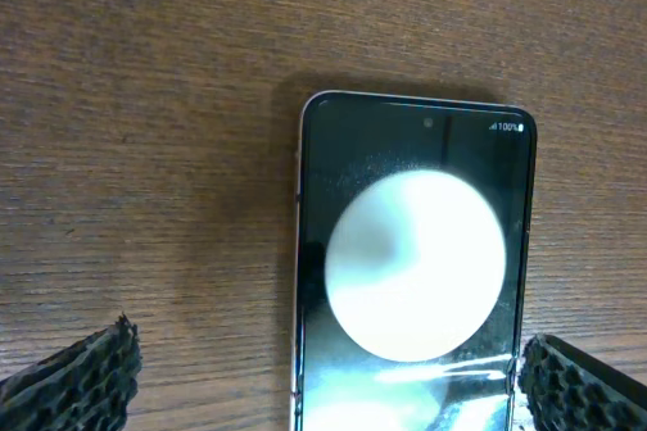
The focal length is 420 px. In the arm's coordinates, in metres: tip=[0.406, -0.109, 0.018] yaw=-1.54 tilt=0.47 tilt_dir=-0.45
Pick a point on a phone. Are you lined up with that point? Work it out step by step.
Phone: at (414, 186)
Where the gripper would land: (317, 323)
Gap right in the image ≈ 0.026 m
Gap up in the image ≈ 0.039 m
Image right, in the arm's axes = (cos(yaw), sin(yaw)) = (cos(-1.54), sin(-1.54)) = (0.031, -1.000)
Image up, in the arm's axes = (-sin(yaw), cos(yaw)) = (1.000, 0.031)
Move = gap right × image right + gap up × image up = 0.026 × (0.031, -1.000) + 0.039 × (1.000, 0.031) = (0.040, -0.025) m
Goal = tip + move = (0.406, -0.109) + (0.040, -0.025) = (0.446, -0.134) m
Distance to move = √(0.040² + (-0.025)²) = 0.047 m
Lined up (within 0.02 m)? 0.047 ≥ 0.02, so no
